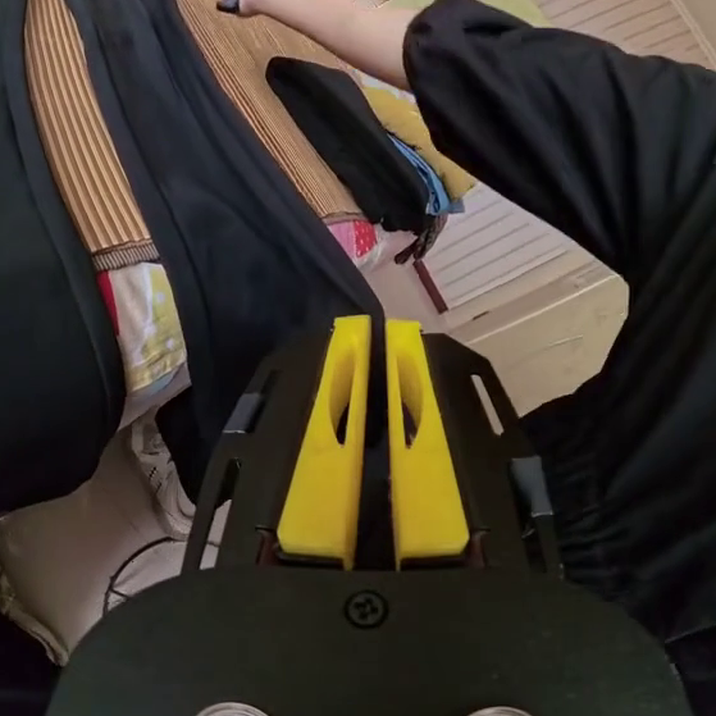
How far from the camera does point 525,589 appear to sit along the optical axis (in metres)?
0.049

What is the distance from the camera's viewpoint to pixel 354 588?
52 millimetres

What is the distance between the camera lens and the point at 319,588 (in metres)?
0.052

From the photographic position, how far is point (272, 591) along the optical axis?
52 mm

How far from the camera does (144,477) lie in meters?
0.694
